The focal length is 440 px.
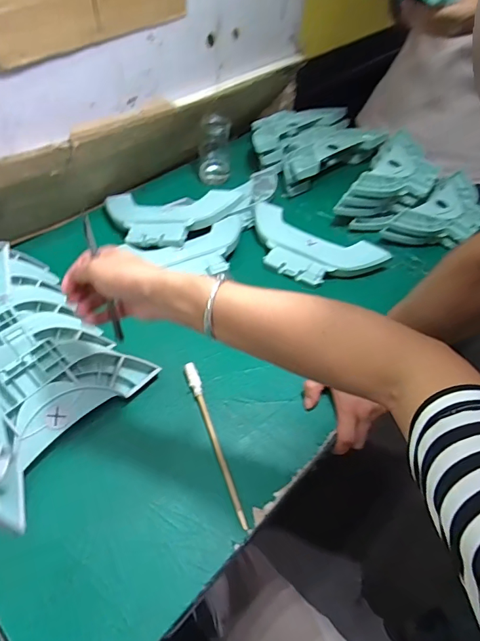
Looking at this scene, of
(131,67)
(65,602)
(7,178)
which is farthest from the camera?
(131,67)

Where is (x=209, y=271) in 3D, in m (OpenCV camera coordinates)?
(-0.046, -0.074, 0.666)

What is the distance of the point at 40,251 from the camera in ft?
2.499

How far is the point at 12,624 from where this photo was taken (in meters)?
0.399

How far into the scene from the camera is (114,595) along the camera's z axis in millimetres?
417

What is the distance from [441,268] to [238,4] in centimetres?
58.8

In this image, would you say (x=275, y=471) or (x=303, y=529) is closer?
(x=275, y=471)

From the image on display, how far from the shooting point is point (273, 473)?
1.656 ft

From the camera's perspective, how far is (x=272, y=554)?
110.5cm

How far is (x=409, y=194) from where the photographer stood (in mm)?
739

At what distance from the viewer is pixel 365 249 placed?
701mm

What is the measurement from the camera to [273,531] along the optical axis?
1134 mm

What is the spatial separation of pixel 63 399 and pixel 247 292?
0.896ft

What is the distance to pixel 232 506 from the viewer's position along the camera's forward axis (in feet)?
1.554

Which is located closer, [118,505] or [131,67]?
[118,505]

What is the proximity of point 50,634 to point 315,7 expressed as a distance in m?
1.206

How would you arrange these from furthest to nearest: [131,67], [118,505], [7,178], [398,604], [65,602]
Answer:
[398,604]
[131,67]
[7,178]
[118,505]
[65,602]

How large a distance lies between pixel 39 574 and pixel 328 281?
0.532 m

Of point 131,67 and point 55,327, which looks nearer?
point 55,327

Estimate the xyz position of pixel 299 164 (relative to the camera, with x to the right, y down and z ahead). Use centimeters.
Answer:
(10.9, -28.6, 80.6)

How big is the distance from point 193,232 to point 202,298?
14.05 inches

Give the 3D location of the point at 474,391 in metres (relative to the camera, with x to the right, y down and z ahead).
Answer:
(0.157, 0.047, 0.293)
